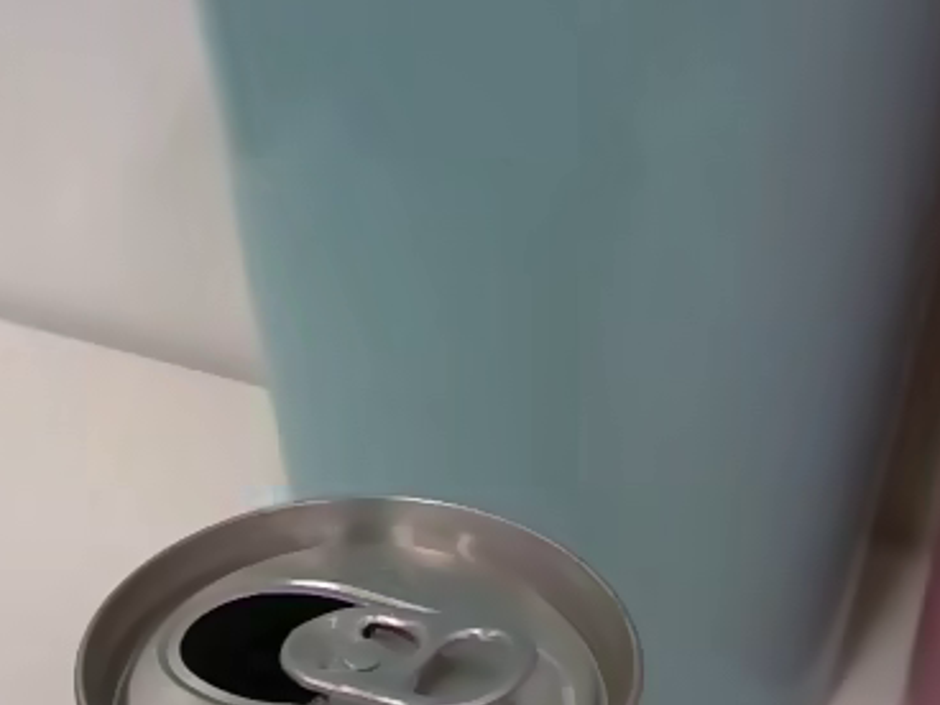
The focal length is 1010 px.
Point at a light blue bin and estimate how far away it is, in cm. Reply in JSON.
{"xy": [614, 118], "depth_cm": 15.0}
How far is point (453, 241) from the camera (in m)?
0.170
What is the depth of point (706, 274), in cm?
16.4
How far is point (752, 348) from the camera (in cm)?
17.3
